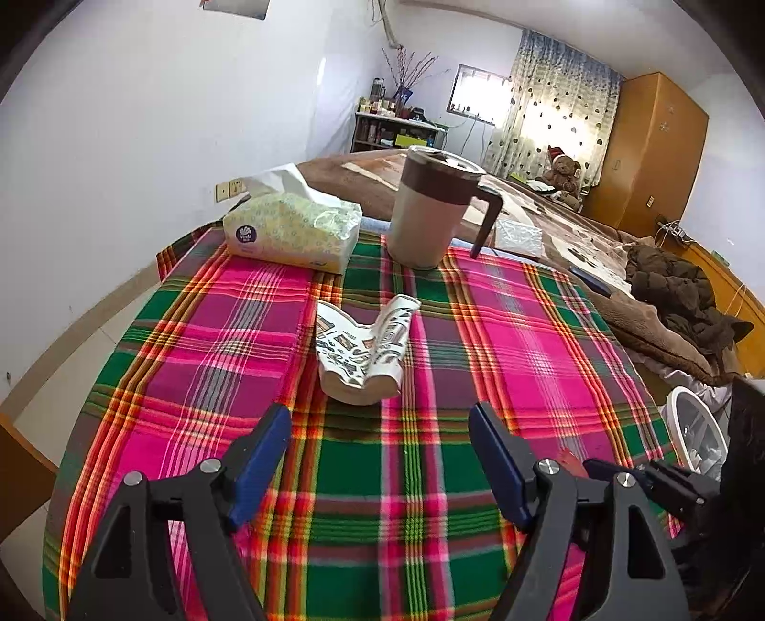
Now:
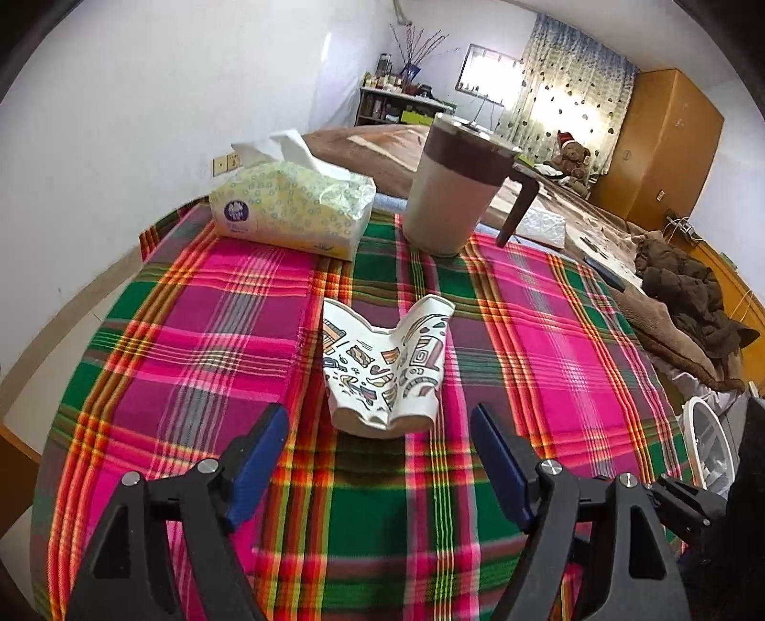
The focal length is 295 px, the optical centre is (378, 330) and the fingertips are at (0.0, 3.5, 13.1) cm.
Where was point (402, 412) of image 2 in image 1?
[372, 374]
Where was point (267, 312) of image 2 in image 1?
[272, 314]
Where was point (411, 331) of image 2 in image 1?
[384, 321]
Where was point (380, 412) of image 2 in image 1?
[358, 378]
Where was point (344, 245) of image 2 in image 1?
[336, 261]
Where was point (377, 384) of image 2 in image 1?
[357, 361]
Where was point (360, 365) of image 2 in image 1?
[344, 348]
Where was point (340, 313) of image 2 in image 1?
[331, 312]
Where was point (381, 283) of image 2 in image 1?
[366, 291]
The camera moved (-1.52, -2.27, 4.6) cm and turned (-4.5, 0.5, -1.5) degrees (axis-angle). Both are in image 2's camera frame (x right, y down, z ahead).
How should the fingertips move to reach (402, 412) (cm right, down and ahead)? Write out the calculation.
Same point in image 1: (372, 374)
Lens distortion: small
Corrected for the turn = (372, 374) rotated by (4.5, -0.5, 1.5) degrees = (369, 350)
Parallax in y = 350 - 412 = -62 px
Pixels from centre = 350 - 330 = 20 px
Depth = (focal length * move down - pixels from centre * move ahead) / parallax = (295 * (-2.27) - 20 * 4.6) / (-62) = (-669.65 - 92) / (-62) = -761.65 / (-62) = 12.3 cm
Right of the camera = (x - centre x) * depth / focal length = (402 - 378) * 12.3 / 295 = 1.0 cm
Down from the camera = (y - centre y) * depth / focal length = (412 - 330) * 12.3 / 295 = 3.4 cm
From the fingertips = (right, down, depth) - fingertips = (1.0, 3.4, 12.3) - (0.0, 3.5, 13.1) = (1.0, -0.1, -0.8) cm
Between the fingers? yes
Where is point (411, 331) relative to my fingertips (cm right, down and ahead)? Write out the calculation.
Same point in image 1: (384, 321)
Lens distortion: small
Corrected for the turn = (384, 321) rotated by (4.5, -0.5, 1.5) degrees = (382, 298)
Parallax in y = 298 - 331 = -33 px
Pixels from centre = 298 - 330 = -32 px
Depth = (focal length * move down - pixels from centre * move ahead) / parallax = (295 * (-2.27) - (-32) * 4.6) / (-33) = (-669.65 - (-147.2)) / (-33) = -522.45 / (-33) = 15.8 cm
Right of the camera = (x - centre x) * depth / focal length = (411 - 378) * 15.8 / 295 = 1.8 cm
Down from the camera = (y - centre y) * depth / focal length = (331 - 330) * 15.8 / 295 = 0.1 cm
From the fingertips = (right, down, depth) - fingertips = (1.8, 0.1, 15.8) - (0.0, 3.5, 13.1) = (1.8, -3.4, 2.7) cm
Between the fingers? no
